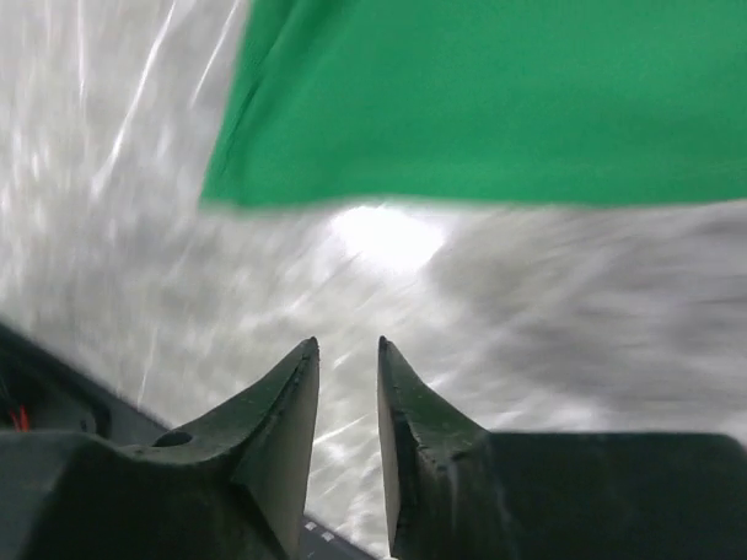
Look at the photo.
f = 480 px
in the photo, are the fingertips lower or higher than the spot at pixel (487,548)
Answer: higher
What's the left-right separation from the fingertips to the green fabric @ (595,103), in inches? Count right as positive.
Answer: 3.2
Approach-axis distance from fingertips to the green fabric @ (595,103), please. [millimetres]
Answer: 70
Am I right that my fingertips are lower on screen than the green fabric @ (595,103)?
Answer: yes
